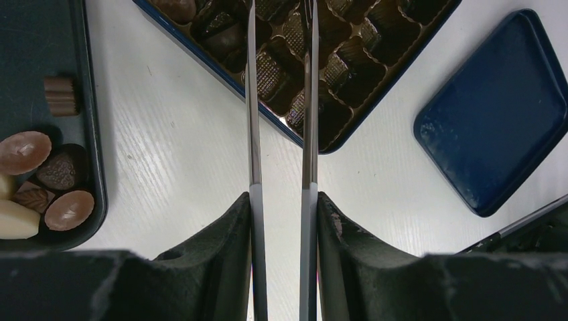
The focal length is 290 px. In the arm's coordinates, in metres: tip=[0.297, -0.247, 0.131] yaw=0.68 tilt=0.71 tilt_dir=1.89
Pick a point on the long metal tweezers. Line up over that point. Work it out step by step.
Long metal tweezers: pixel (259, 215)
Where the gripper would land: (247, 153)
Error right in the picture ≈ -0.017 m (measured parallel to the ground, though from here the point appears right of the landing spot)
Error up in the picture ≈ 0.002 m
Picture right, in the arm's axes = (cos(yaw), sin(yaw)) = (cos(0.68), sin(0.68)) = (0.778, 0.629)
Picture up, in the arm's axes = (-sin(yaw), cos(yaw)) = (-0.629, 0.778)
Move = error right × picture right + error up × picture up = -0.017 × (0.778, 0.629) + 0.002 × (-0.629, 0.778) = (-0.014, -0.009) m
Target = tip + move = (0.297, -0.247) + (-0.014, -0.009) = (0.283, -0.256) m
Length of the move = √((-0.014)² + (-0.009)²) = 0.017 m
Lined up to begin with (within 0.02 m)? 0.017 < 0.02, so yes
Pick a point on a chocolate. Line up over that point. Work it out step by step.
Chocolate: pixel (26, 147)
Where the gripper would land: (247, 153)
Error right in the picture ≈ -0.153 m
Error up in the picture ≈ 0.018 m
Picture right, in the arm's axes = (cos(yaw), sin(yaw)) = (cos(0.68), sin(0.68)) = (0.778, 0.629)
Picture up, in the arm's axes = (-sin(yaw), cos(yaw)) = (-0.629, 0.778)
Move = error right × picture right + error up × picture up = -0.153 × (0.778, 0.629) + 0.018 × (-0.629, 0.778) = (-0.130, -0.082) m
Target = tip + move = (0.297, -0.247) + (-0.130, -0.082) = (0.167, -0.329) m
Length of the move = √((-0.130)² + (-0.082)²) = 0.154 m
Lined up to begin with (within 0.02 m)? 0.154 ≥ 0.02, so no
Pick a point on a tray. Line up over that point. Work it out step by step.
Tray: pixel (44, 33)
Where the gripper would land: (247, 153)
Error right in the picture ≈ -0.136 m
Error up in the picture ≈ 0.093 m
Picture right, in the arm's axes = (cos(yaw), sin(yaw)) = (cos(0.68), sin(0.68)) = (0.778, 0.629)
Picture up, in the arm's axes = (-sin(yaw), cos(yaw)) = (-0.629, 0.778)
Move = error right × picture right + error up × picture up = -0.136 × (0.778, 0.629) + 0.093 × (-0.629, 0.778) = (-0.164, -0.013) m
Target = tip + move = (0.297, -0.247) + (-0.164, -0.013) = (0.133, -0.260) m
Length of the move = √((-0.164)² + (-0.013)²) = 0.165 m
Lined up to begin with (within 0.02 m)? 0.165 ≥ 0.02, so no
